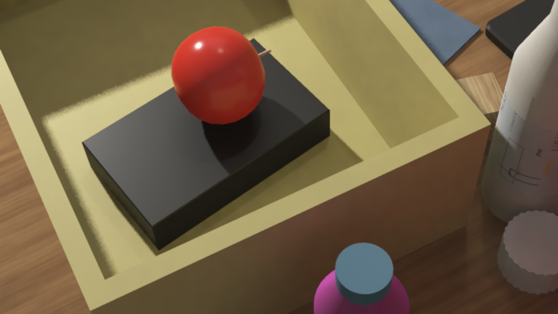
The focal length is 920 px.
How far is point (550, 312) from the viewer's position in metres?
0.614

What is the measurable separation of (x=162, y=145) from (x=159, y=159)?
1.2 cm

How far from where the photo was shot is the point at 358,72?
689mm

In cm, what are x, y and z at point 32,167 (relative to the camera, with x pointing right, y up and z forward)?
(-14.8, -0.7, 55.3)

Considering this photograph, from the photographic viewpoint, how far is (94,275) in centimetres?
50.9

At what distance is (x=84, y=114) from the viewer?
724 millimetres

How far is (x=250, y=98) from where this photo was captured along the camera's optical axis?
2.079 ft

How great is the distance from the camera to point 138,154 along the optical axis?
2.157ft

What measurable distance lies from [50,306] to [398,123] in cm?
27.5

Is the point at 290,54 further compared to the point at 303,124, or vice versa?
the point at 290,54

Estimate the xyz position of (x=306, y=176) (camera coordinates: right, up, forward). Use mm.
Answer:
(21, -15, 681)

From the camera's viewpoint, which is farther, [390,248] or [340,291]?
[390,248]

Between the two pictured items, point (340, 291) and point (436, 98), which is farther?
point (436, 98)

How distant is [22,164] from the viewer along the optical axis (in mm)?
702

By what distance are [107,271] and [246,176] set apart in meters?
0.118

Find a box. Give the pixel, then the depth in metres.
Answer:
(201, 157), 0.654 metres

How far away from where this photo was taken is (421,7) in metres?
0.774

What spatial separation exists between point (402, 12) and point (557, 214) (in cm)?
22.1

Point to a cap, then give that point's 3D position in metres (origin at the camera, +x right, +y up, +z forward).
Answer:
[530, 252], at (0.167, -0.063, 0.610)
